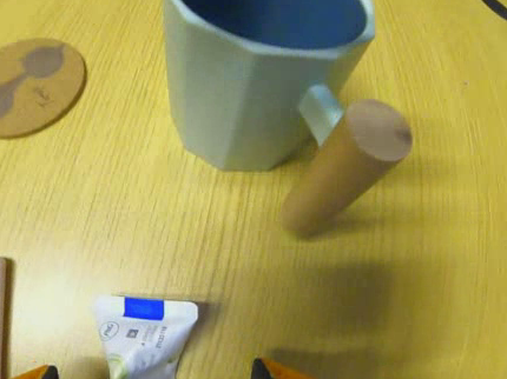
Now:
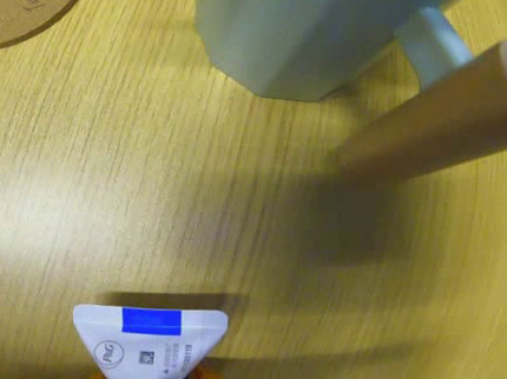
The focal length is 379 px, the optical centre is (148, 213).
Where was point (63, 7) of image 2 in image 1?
[69, 103]
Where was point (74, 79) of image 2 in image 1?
[79, 163]
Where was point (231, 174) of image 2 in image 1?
[202, 233]
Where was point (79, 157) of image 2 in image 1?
[84, 224]
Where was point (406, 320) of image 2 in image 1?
[369, 345]
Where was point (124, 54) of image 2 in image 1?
[116, 143]
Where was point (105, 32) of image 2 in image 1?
[101, 124]
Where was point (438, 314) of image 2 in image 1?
[402, 338]
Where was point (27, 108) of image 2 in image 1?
[43, 187]
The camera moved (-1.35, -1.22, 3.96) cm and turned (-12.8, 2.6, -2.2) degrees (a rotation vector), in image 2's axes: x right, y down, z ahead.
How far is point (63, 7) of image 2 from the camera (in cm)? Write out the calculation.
Same point in image 1: (69, 103)
Lens distortion: too large to triangulate
Depth by eye: about 14.3 cm
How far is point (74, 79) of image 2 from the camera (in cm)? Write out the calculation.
Same point in image 1: (79, 163)
Lens distortion: too large to triangulate
Depth by eye: about 14.5 cm
